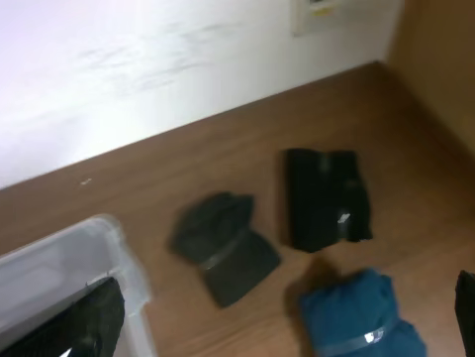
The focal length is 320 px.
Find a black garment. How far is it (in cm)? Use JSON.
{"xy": [328, 196], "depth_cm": 51.2}
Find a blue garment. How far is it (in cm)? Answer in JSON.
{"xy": [347, 310], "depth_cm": 40.2}
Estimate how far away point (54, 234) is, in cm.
53.5
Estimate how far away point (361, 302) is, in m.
0.404
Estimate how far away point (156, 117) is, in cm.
61.5
